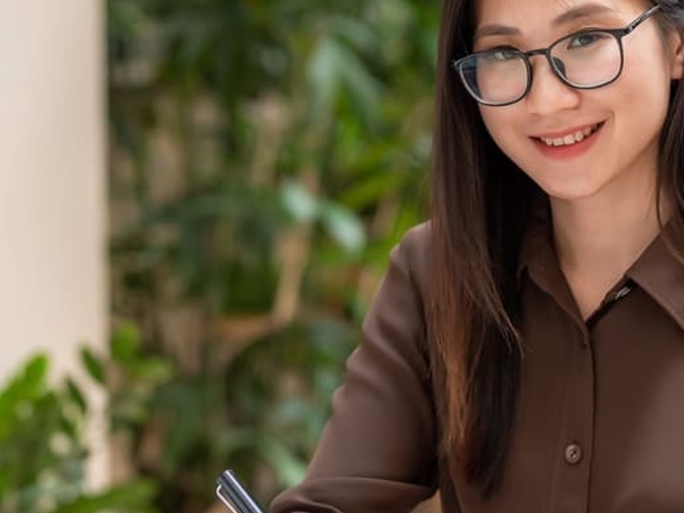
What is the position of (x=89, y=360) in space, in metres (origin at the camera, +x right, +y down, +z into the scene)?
(-0.40, 0.17, 3.20)

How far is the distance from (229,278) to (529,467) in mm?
2322

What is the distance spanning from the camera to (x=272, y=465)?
3.94m

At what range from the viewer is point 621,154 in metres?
1.65

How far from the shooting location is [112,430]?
349 centimetres

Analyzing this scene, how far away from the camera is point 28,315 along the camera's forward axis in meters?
3.33

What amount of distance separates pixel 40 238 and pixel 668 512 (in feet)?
6.30

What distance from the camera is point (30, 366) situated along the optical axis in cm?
302

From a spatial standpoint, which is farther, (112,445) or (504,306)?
(112,445)

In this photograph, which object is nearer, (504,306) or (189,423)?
(504,306)

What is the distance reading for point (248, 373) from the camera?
3984 millimetres

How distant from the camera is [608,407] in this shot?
167 centimetres

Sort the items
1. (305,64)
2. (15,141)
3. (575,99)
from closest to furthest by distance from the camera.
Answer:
(575,99) → (15,141) → (305,64)

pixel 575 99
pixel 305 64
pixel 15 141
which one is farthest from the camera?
pixel 305 64

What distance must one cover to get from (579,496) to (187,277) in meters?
2.29

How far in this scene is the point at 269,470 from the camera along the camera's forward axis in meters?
4.15

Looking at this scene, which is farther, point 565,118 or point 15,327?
point 15,327

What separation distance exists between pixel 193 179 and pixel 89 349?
2.75 ft

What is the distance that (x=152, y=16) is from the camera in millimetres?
3946

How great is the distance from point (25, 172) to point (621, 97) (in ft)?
6.01

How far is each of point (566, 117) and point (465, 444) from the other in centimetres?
31

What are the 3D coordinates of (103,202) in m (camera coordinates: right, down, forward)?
(-0.43, -0.10, 3.61)

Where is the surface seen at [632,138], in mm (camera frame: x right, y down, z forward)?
(241, -98, 1650)
